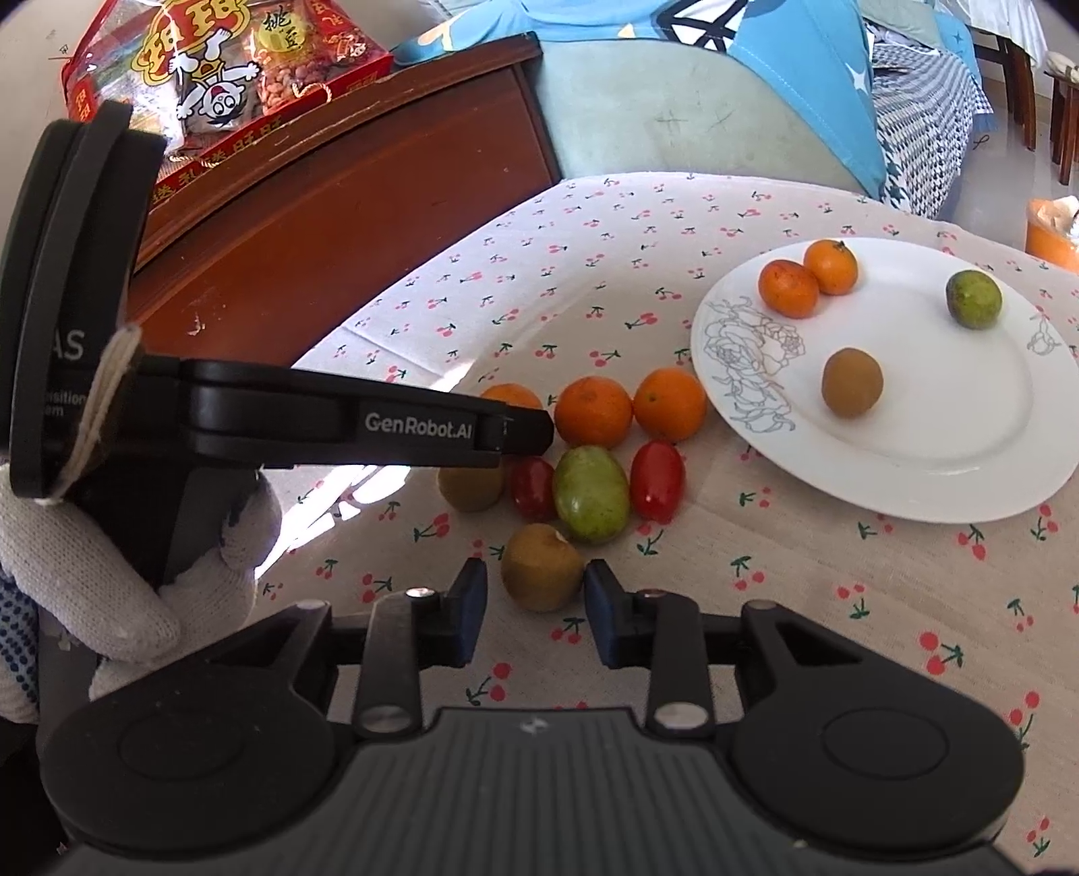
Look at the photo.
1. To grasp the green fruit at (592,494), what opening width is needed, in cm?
A grasp on the green fruit at (592,494) requires a jaw opening of about 2.8cm.
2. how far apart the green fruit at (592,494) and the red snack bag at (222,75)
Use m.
The Euclidean distance from the green fruit at (592,494) to the red snack bag at (222,75) measures 0.580m.
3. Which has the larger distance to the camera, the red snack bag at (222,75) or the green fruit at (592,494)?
Between the red snack bag at (222,75) and the green fruit at (592,494), the object deeper in the scene is the red snack bag.
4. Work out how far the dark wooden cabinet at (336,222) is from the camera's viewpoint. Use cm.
Relative to the camera, the dark wooden cabinet at (336,222) sits at a depth of 35.3cm.
